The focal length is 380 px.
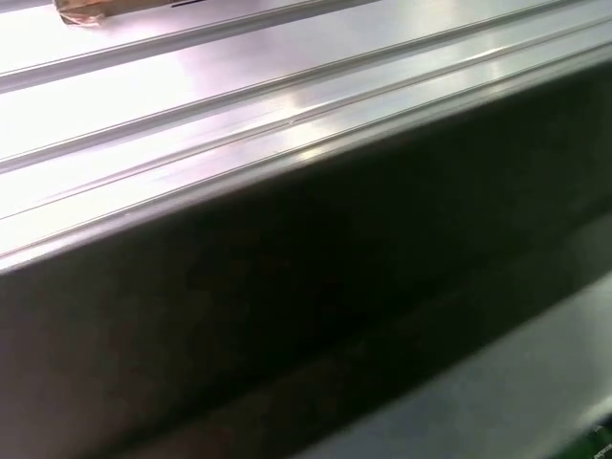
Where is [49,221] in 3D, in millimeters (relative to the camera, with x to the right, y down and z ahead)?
(-119, -6, 174)

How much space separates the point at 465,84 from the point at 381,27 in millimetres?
63

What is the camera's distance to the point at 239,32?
207 mm

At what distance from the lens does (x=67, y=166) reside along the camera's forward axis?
0.18 meters

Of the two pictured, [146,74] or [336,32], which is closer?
[146,74]

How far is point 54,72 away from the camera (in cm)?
18.2

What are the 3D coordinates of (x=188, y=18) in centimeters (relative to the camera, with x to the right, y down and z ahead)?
(-6.2, -11.6, 20.2)

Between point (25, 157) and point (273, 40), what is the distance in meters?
0.14

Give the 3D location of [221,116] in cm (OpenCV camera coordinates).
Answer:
(-4.4, -6.2, 19.9)

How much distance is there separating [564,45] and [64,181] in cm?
32.0

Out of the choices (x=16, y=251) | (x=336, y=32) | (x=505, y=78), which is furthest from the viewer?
(x=505, y=78)

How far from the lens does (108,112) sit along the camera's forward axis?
18.6 centimetres

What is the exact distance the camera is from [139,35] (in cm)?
19.4

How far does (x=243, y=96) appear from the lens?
0.668 feet

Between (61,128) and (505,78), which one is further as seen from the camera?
(505,78)

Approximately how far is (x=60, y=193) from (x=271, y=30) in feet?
0.46

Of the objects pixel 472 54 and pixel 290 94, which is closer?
pixel 290 94

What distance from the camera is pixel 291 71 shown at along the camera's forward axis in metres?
0.21

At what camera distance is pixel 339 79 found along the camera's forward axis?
0.22m

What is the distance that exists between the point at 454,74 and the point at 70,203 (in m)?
0.23

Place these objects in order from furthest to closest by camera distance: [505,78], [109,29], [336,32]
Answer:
[505,78]
[336,32]
[109,29]

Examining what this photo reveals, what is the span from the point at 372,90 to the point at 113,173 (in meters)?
0.15

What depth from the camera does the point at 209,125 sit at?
197 mm
